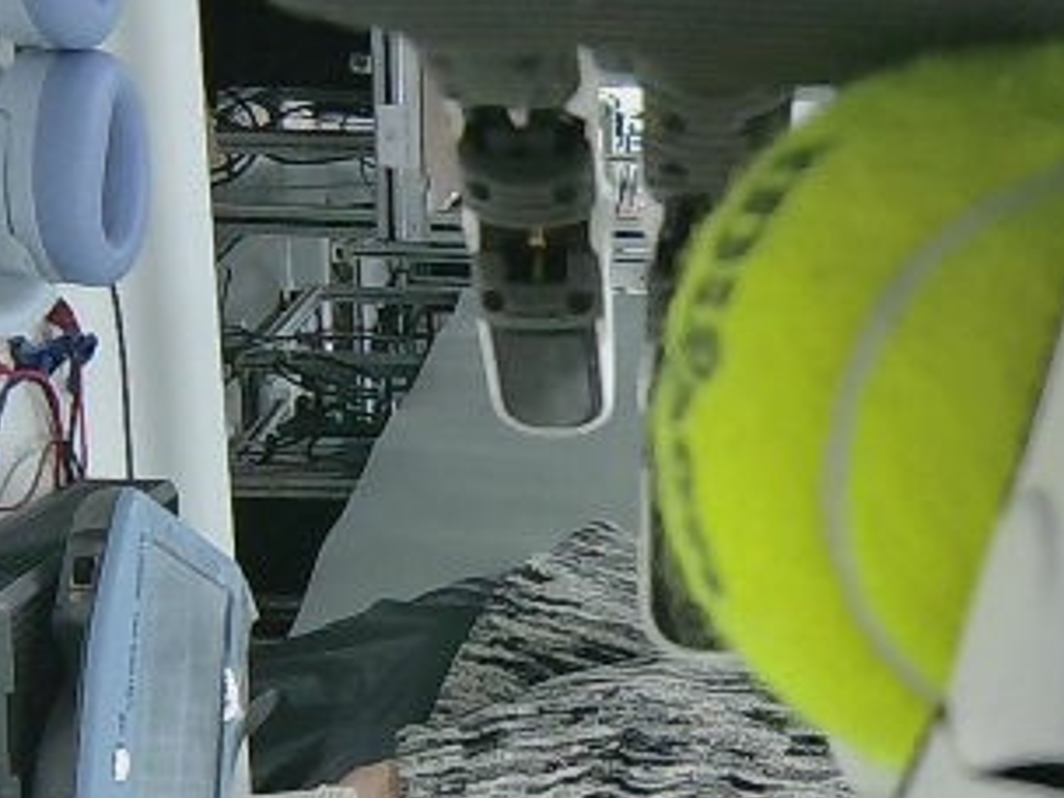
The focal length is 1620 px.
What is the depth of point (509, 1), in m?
0.097
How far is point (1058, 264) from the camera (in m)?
0.096
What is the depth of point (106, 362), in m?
0.962
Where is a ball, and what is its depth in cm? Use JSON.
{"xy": [1002, 411], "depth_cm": 9.9}
